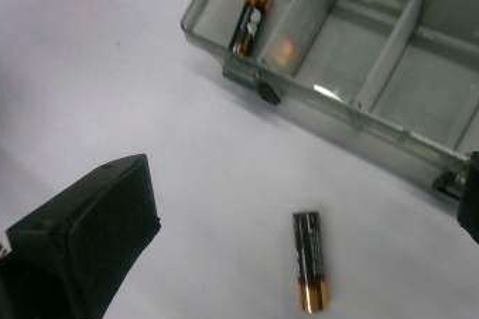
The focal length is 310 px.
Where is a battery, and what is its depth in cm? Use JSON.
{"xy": [305, 219], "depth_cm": 15.5}
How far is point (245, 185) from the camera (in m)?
0.178
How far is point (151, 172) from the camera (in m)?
0.196
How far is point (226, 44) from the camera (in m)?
0.178
